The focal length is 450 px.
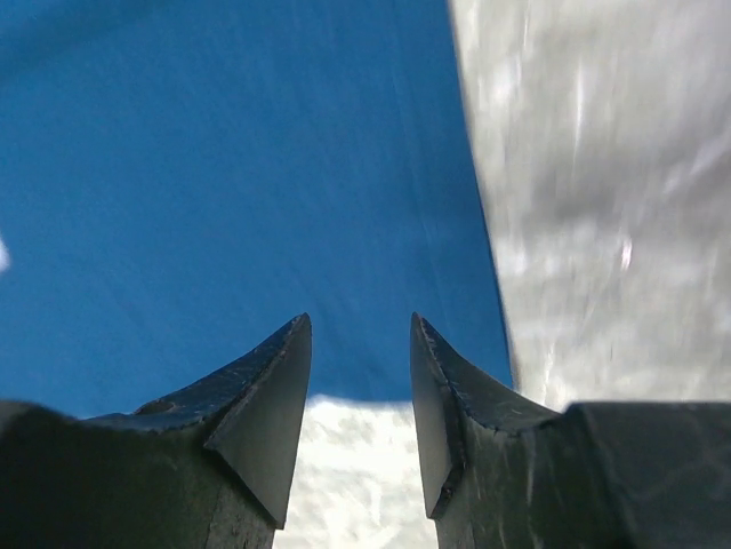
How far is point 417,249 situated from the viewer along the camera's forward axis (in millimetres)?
199

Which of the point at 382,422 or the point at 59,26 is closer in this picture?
the point at 59,26

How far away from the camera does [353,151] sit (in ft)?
0.613

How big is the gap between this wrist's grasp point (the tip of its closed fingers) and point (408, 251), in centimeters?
6.1

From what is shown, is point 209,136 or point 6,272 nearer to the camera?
point 209,136

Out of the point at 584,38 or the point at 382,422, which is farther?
the point at 382,422

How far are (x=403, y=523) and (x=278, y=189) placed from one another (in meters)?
0.213

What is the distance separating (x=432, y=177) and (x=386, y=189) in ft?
0.065

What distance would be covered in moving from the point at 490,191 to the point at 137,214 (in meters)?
0.170

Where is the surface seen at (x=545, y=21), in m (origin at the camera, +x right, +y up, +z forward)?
(0.060, 0.088, 0.155)

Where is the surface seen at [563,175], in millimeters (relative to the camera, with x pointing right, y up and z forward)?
(74, 38, 174)

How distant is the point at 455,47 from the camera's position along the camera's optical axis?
0.539 feet

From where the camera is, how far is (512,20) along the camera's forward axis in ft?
0.515

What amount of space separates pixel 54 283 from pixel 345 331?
0.173 meters

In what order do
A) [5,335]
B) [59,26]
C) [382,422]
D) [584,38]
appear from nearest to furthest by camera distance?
1. [584,38]
2. [59,26]
3. [382,422]
4. [5,335]

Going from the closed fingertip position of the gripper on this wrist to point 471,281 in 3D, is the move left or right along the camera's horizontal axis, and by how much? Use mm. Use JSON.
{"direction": "right", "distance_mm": 48}

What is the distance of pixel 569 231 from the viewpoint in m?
0.182

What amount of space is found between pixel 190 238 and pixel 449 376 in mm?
172

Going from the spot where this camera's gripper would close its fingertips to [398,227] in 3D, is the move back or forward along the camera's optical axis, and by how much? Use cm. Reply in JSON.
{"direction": "forward", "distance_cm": 4.7}

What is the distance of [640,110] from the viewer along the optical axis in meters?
0.160

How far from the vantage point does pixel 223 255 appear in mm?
222

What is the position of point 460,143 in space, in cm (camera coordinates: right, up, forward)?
(3.4, 5.1, 17.7)

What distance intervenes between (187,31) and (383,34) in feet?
0.265

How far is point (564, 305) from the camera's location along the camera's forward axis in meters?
0.195

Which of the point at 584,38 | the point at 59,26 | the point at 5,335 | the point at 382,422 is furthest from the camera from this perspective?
the point at 5,335

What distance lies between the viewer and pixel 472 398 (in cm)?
8.1

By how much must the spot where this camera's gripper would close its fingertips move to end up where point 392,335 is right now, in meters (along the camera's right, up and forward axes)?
(0.014, -0.012, 0.070)
